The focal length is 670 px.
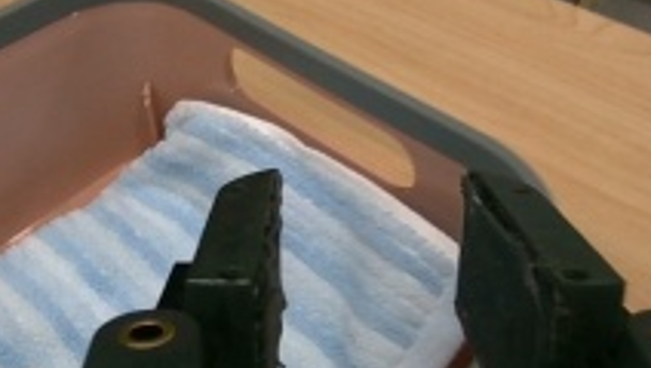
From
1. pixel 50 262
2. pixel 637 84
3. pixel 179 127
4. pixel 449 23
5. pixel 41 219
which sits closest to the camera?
pixel 50 262

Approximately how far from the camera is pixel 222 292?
0.242 feet

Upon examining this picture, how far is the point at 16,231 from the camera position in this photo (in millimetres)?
264

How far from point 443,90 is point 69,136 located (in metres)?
0.17

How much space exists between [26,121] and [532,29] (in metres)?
0.26

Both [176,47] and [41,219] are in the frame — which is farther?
[41,219]

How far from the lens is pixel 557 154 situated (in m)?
0.30

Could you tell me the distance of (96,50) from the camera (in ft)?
0.82

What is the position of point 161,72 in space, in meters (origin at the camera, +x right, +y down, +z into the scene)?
(-0.064, -0.044, 0.260)

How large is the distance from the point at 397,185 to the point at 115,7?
123mm

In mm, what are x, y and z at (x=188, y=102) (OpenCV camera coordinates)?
(-52, -31, 251)

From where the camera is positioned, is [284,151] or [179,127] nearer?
[284,151]

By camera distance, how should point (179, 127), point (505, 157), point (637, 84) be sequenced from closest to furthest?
point (505, 157), point (179, 127), point (637, 84)

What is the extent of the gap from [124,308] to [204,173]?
54 millimetres

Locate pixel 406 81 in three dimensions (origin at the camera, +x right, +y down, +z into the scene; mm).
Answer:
(40, -51, 334)

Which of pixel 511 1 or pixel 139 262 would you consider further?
pixel 511 1

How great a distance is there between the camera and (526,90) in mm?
329

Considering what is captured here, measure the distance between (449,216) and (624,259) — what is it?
0.11 m

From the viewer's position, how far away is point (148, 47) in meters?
0.25

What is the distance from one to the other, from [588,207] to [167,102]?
0.585 feet

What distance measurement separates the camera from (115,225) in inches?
9.27

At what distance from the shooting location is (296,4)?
14.96 inches

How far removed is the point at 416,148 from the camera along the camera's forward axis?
193 mm
